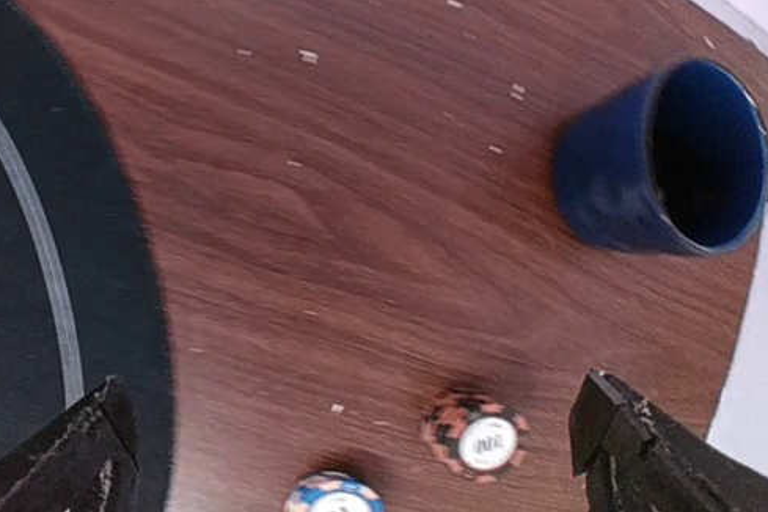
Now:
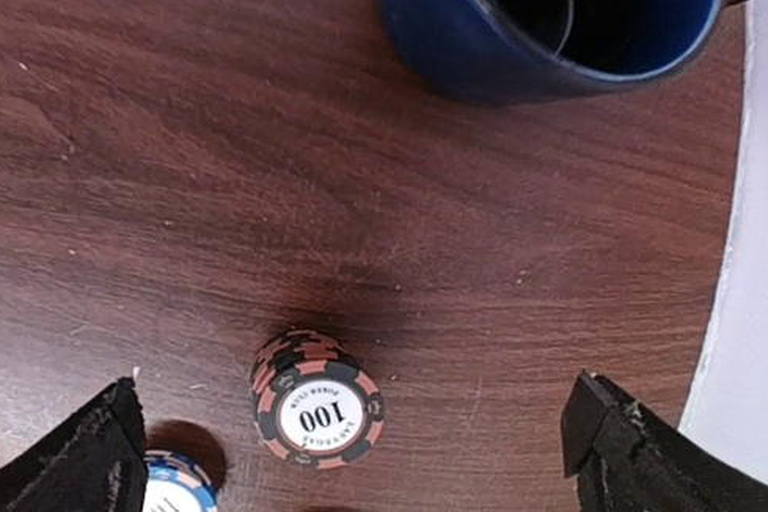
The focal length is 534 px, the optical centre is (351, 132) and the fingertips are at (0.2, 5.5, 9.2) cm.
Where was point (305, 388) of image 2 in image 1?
[482, 422]
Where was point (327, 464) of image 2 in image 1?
[482, 479]
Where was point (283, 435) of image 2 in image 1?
[461, 456]
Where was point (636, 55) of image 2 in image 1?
[711, 235]
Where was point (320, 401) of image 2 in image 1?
[490, 432]
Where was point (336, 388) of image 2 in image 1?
[501, 424]
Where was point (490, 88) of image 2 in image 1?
[620, 240]
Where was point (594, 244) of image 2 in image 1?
[650, 351]
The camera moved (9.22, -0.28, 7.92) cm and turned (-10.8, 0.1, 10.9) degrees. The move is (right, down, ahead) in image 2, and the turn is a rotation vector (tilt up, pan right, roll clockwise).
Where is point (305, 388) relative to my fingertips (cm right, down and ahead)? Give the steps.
Match in image 1: (482, 422)
Lens distortion: too large to triangulate
Estimated depth ≈ 14.9 cm
Right of the camera ≈ -1.4 cm
Down from the camera ≈ 7.8 cm
From the fingertips = (right, down, depth) − fingertips = (-1.4, 7.8, 14.9) − (0.2, 5.5, 9.2) = (-1.6, 2.3, 5.7) cm
Between the fingers? no
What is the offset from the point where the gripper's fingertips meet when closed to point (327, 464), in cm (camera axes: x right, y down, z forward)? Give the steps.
Match in image 1: (482, 479)
Lens distortion: too large to triangulate
Estimated depth ≈ 14.8 cm
Right of the camera ≈ -0.8 cm
Down from the camera ≈ 10.6 cm
From the fingertips = (right, down, depth) − fingertips = (-0.8, 10.6, 14.8) − (0.2, 5.5, 9.2) = (-1.0, 5.1, 5.6) cm
Between the fingers? no
